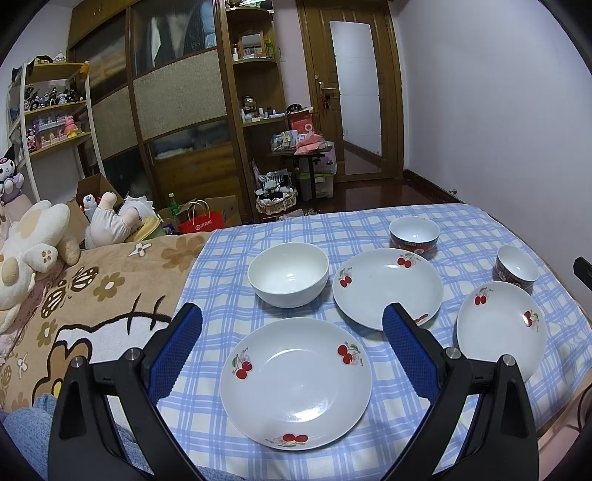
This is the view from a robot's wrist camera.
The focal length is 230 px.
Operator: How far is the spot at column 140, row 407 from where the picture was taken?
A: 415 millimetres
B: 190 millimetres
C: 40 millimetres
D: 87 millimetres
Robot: C: 40 millimetres
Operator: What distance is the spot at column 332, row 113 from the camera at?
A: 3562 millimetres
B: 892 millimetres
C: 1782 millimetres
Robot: C: 1782 millimetres
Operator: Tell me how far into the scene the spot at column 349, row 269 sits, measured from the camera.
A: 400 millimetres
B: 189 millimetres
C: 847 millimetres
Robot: A: 400 millimetres
